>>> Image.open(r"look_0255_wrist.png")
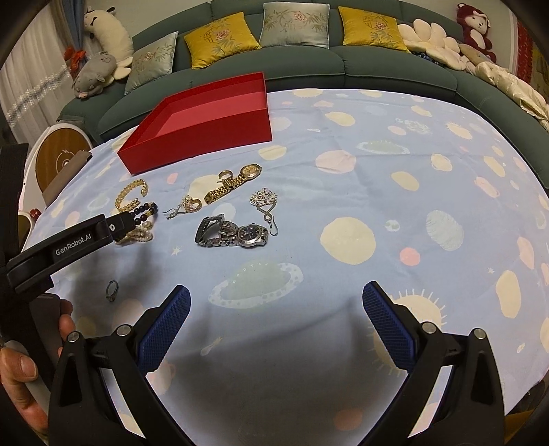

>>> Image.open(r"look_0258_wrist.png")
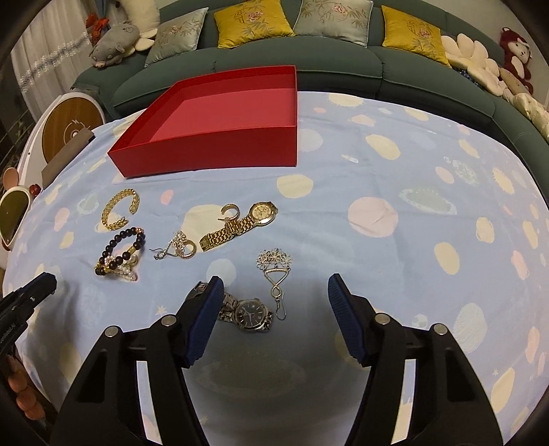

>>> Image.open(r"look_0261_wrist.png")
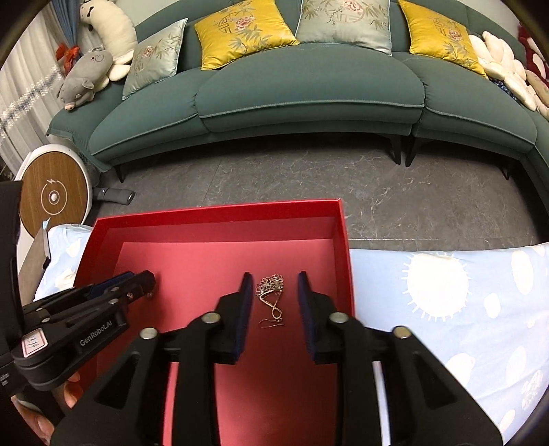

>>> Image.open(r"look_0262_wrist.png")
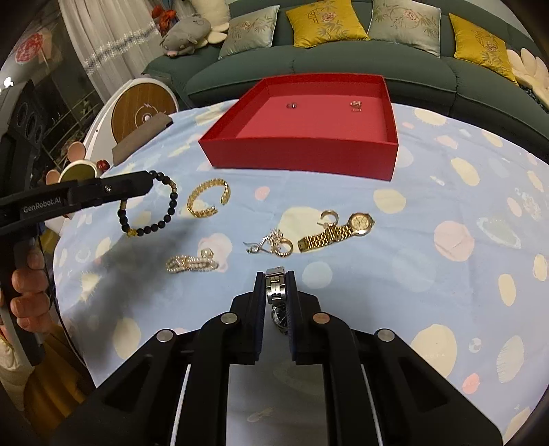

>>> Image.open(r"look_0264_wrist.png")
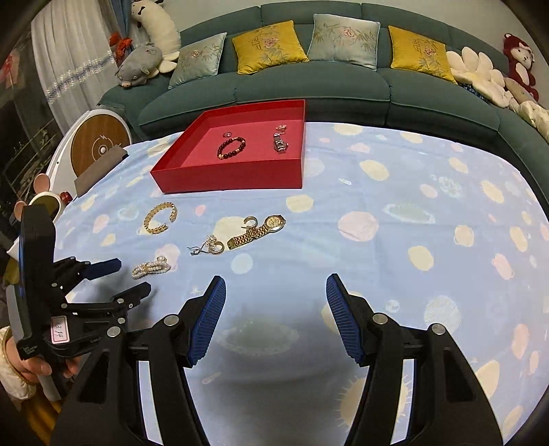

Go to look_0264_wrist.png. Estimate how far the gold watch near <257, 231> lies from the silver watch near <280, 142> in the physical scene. 17.6 centimetres
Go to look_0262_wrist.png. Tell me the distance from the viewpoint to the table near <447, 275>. 13.0 centimetres
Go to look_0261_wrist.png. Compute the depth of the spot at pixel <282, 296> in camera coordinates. 14.9 centimetres
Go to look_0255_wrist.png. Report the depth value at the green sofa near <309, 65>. 71.9 centimetres
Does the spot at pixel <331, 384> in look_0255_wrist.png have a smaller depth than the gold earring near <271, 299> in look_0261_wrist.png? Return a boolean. true
